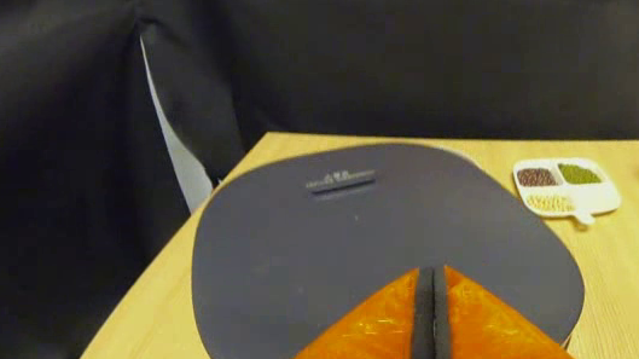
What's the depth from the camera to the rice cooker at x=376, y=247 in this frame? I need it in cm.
22.0

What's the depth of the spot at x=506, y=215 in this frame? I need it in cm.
22.2

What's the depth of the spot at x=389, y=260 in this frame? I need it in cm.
20.9

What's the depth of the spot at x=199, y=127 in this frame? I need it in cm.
108.0

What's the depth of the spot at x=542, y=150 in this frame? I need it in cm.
63.9

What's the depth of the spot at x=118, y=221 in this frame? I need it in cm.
93.3

